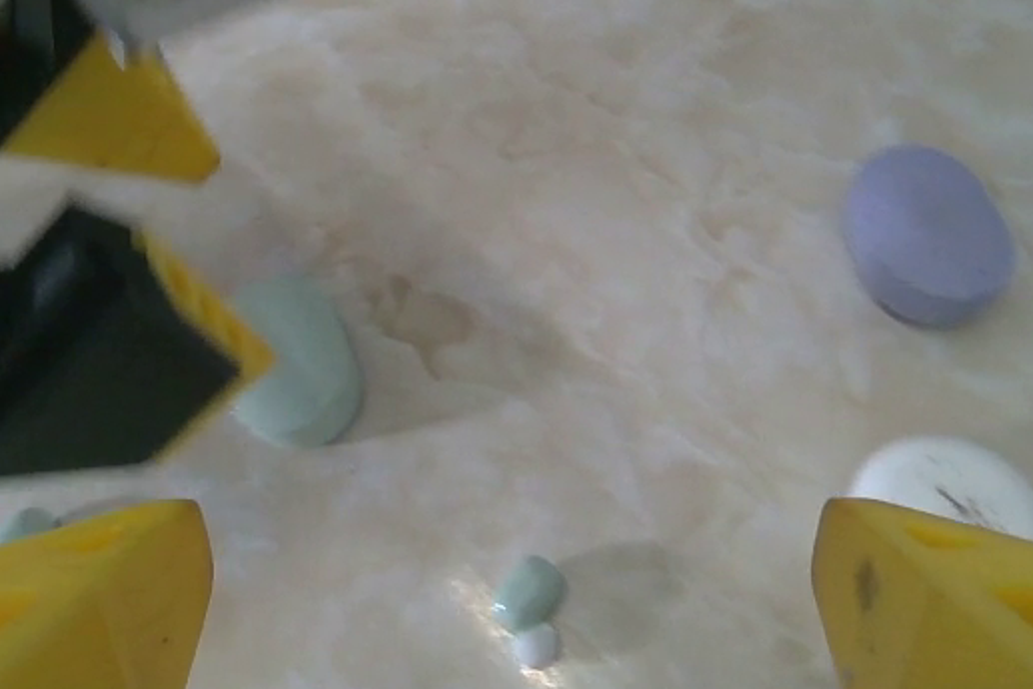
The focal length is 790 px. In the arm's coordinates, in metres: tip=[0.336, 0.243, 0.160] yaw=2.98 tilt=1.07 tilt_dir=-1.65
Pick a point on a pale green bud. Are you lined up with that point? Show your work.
Pale green bud: pixel (526, 580)
Going straight down, the gripper lands at: (593, 682)
Error right in the picture ~ -0.016 m
Error up in the picture ~ 0.024 m
Picture right, in the arm's axes = (cos(yaw), sin(yaw)) = (cos(2.98), sin(2.98)) = (-0.987, 0.161)
Picture up, in the arm's axes = (-sin(yaw), cos(yaw)) = (-0.161, -0.987)
Move = error right * picture right + error up * picture up = -0.016 * (-0.987, 0.161) + 0.024 * (-0.161, -0.987) = (0.012, -0.026) m
New position = tip + move = (0.336, 0.243) + (0.012, -0.026) = (0.348, 0.217) m
Distance to move = sqrt(0.012**2 + (-0.026)**2) = 0.029 m
Lined up (within 0.02 m)? 0.029 >= 0.02, so no
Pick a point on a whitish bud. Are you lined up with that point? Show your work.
Whitish bud: pixel (536, 648)
Going straight down, the gripper lands at: (593, 682)
Error right in the picture ~ -0.014 m
Error up in the picture ~ 0.008 m
Picture right, in the arm's axes = (cos(yaw), sin(yaw)) = (cos(2.98), sin(2.98)) = (-0.987, 0.161)
Picture up, in the arm's axes = (-sin(yaw), cos(yaw)) = (-0.161, -0.987)
Move = error right * picture right + error up * picture up = -0.014 * (-0.987, 0.161) + 0.008 * (-0.161, -0.987) = (0.013, -0.010) m
New position = tip + move = (0.336, 0.243) + (0.013, -0.010) = (0.349, 0.233) m
Distance to move = sqrt(0.013**2 + (-0.010)**2) = 0.016 m
Lined up (within 0.02 m)? 0.016 < 0.02, so yes
